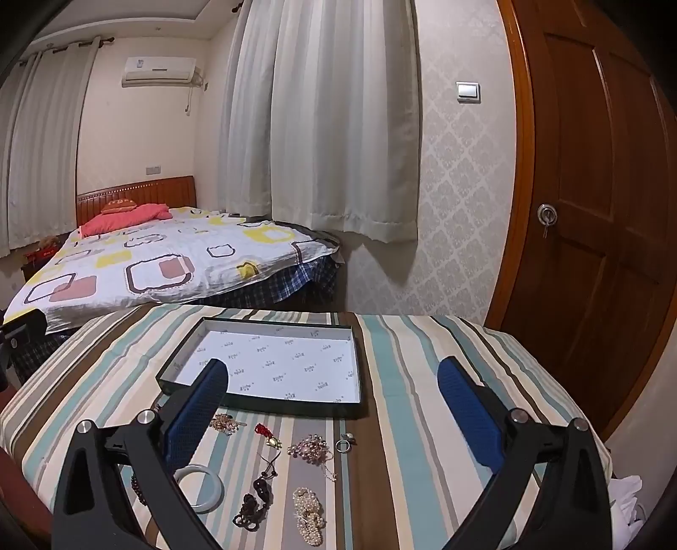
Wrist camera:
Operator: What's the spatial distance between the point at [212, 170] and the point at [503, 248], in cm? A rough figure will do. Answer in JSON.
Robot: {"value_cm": 243}
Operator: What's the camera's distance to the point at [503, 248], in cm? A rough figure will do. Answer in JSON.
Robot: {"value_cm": 71}
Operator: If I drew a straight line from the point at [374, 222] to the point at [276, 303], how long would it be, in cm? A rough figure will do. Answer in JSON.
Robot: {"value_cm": 51}
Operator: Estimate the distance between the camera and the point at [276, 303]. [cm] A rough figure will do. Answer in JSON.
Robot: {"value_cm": 104}
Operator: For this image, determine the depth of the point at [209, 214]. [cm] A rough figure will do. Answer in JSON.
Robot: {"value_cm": 188}
